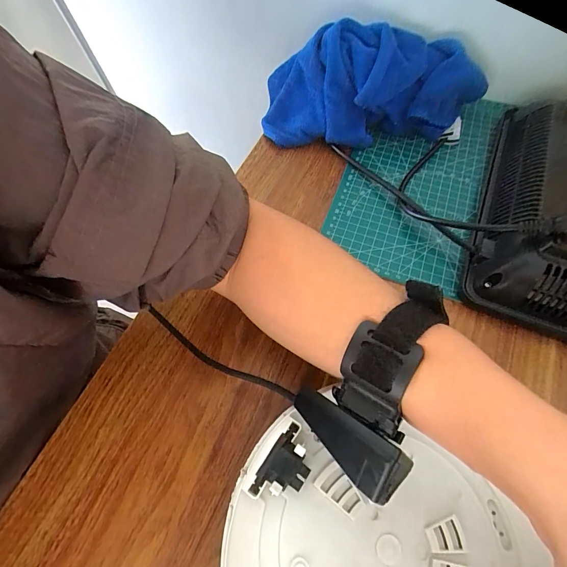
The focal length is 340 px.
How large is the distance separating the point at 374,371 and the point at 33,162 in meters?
0.186

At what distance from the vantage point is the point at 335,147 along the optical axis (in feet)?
1.284

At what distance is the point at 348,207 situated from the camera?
355 mm

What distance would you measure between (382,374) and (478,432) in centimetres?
4.6

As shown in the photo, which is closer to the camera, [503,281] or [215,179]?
[215,179]

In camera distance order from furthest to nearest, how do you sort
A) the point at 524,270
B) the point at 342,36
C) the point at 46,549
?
the point at 342,36 > the point at 524,270 > the point at 46,549

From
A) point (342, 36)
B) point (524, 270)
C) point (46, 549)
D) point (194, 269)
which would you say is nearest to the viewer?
point (194, 269)

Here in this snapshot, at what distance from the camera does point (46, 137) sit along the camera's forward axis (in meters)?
0.151

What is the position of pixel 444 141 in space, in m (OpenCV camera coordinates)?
(0.187, -0.165, 0.396)

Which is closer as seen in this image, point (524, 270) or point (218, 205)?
point (218, 205)

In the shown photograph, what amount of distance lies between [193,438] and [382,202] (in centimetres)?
28.3

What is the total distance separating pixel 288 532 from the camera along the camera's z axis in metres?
0.223

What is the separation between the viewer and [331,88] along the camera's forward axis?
0.367m

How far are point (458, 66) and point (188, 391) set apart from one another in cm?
42.1

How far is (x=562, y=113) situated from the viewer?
330mm

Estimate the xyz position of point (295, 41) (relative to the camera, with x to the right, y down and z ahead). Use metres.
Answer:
(0.015, -0.282, 0.397)

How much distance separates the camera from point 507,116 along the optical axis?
15.73 inches

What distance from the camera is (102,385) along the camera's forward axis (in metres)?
0.276

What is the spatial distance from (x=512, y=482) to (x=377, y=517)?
0.398 ft

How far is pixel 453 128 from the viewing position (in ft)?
1.304

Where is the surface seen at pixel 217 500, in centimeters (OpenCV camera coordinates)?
(-4.6, 15.3, 23.9)

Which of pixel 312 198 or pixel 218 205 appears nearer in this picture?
pixel 218 205

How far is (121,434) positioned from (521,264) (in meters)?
0.343
